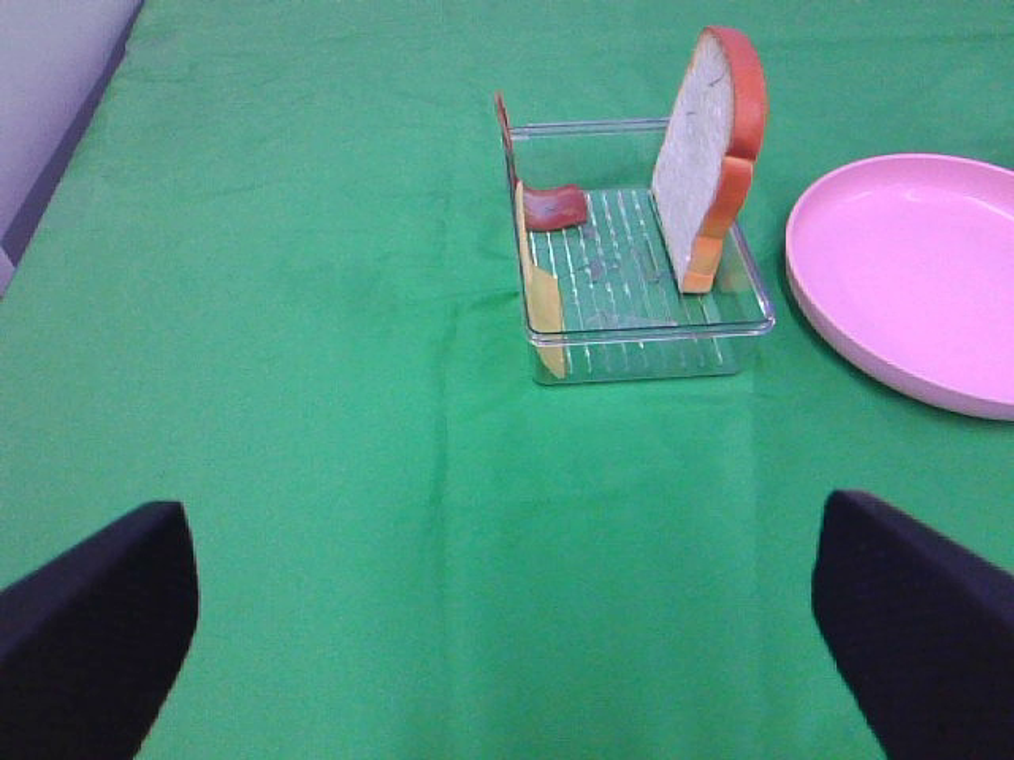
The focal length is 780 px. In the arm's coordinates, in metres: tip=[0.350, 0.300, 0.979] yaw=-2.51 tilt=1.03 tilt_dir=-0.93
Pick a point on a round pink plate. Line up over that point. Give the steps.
Round pink plate: at (913, 285)
Where the gripper would land: below the image
Offset right in the image ≈ 0.254 m
Offset up in the image ≈ 0.280 m
Image right, in the arm's axes = (cos(yaw), sin(yaw)) = (cos(-2.51), sin(-2.51)) = (-0.807, -0.590)
Image up, in the arm's axes = (-sin(yaw), cos(yaw)) = (0.590, -0.807)
Move = offset right × image right + offset up × image up = 0.254 × (-0.807, -0.590) + 0.280 × (0.590, -0.807) = (-0.040, -0.376) m
Target = tip + move = (0.350, 0.300) + (-0.040, -0.376) = (0.310, -0.076) m
Length of the move = √((-0.040)² + (-0.376)²) = 0.378 m
Lined up already (within 0.02 m)? 0.378 ≥ 0.02, so no
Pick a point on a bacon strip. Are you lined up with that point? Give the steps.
Bacon strip: at (556, 206)
Where the gripper would land: below the image
Offset right in the image ≈ 0.038 m
Offset up in the image ≈ 0.350 m
Image right, in the arm's axes = (cos(yaw), sin(yaw)) = (cos(-2.51), sin(-2.51)) = (-0.807, -0.590)
Image up, in the arm's axes = (-sin(yaw), cos(yaw)) = (0.590, -0.807)
Move = offset right × image right + offset up × image up = 0.038 × (-0.807, -0.590) + 0.350 × (0.590, -0.807) = (0.176, -0.305) m
Target = tip + move = (0.350, 0.300) + (0.176, -0.305) = (0.526, -0.005) m
Length of the move = √(0.176² + (-0.305)²) = 0.352 m
Lined up (within 0.02 m)? 0.352 ≥ 0.02, so no
